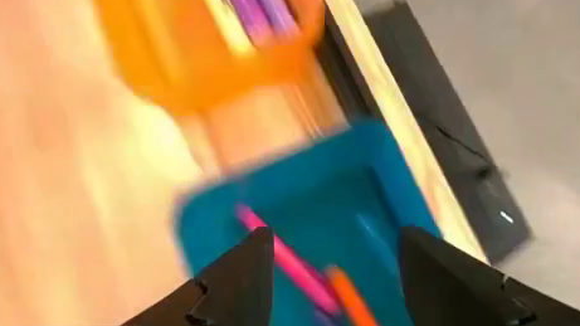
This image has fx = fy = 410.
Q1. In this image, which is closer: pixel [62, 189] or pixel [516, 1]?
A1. Pixel [62, 189].

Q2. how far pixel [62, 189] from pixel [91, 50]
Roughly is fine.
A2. 4 inches.

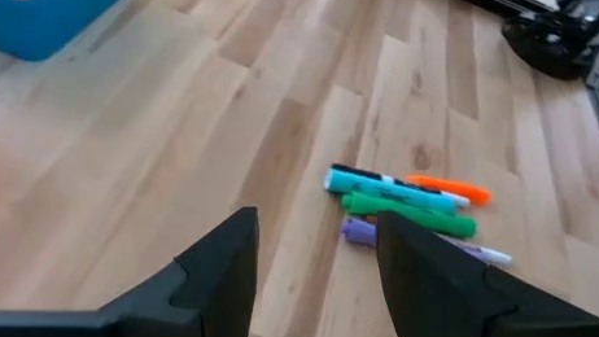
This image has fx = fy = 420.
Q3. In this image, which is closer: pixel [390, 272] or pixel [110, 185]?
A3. Pixel [390, 272].

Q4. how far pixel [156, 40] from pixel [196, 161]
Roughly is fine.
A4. 6 inches.

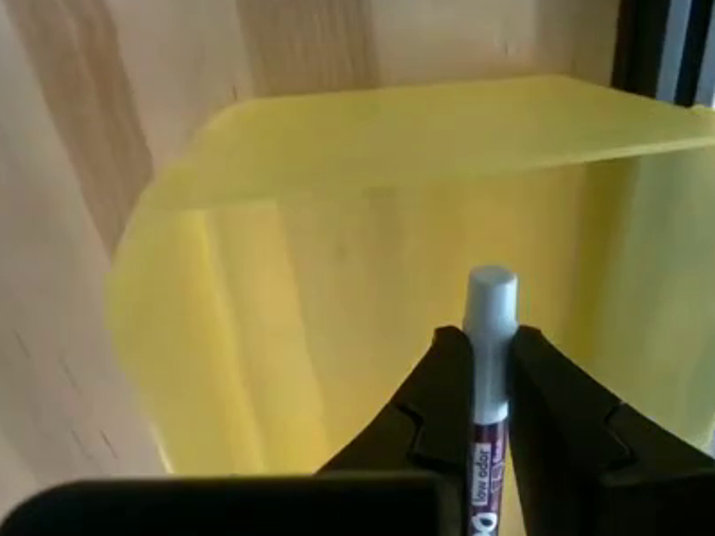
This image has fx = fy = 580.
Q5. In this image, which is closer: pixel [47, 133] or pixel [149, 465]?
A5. Pixel [47, 133].

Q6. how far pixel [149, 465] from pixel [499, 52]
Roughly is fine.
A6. 7 inches.

